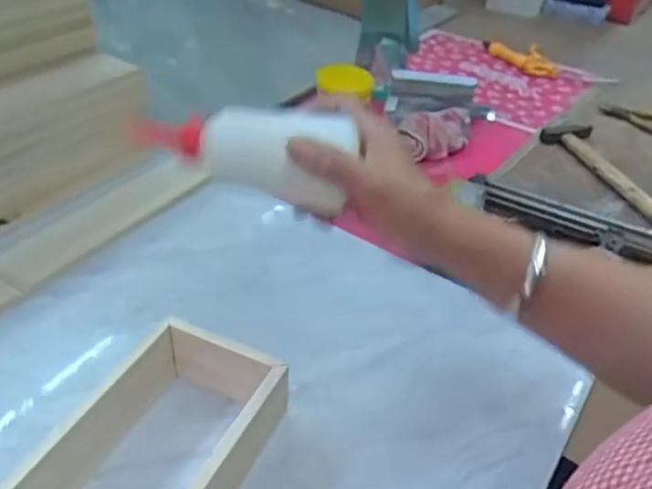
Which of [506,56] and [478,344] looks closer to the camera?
[478,344]

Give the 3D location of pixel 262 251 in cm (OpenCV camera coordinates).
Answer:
(-6.2, 0.7, 58.7)

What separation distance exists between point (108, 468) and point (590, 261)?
35.3cm

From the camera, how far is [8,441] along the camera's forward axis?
0.416 m

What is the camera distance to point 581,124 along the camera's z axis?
0.876m

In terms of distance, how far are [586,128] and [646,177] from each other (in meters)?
0.131

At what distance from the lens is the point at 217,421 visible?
434mm

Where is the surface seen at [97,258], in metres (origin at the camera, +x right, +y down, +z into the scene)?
(-0.216, 0.013, 0.565)

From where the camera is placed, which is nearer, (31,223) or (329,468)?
(329,468)

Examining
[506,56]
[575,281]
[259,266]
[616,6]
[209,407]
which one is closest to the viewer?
[575,281]

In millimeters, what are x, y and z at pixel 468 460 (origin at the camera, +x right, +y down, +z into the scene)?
(102, 153, 426)

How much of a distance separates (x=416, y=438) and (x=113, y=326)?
268mm

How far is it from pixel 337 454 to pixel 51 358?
243 mm

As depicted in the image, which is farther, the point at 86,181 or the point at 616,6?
the point at 616,6

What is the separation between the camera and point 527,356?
0.500 meters

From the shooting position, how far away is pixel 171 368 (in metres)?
0.455

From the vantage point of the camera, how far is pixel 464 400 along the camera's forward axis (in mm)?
468

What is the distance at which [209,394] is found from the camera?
0.451m

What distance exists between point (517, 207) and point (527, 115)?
29.5 centimetres

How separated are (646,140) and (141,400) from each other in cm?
77.2

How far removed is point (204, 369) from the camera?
0.449m

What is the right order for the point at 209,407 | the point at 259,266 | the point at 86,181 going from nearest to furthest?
the point at 209,407 < the point at 259,266 < the point at 86,181

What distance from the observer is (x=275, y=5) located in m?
1.174
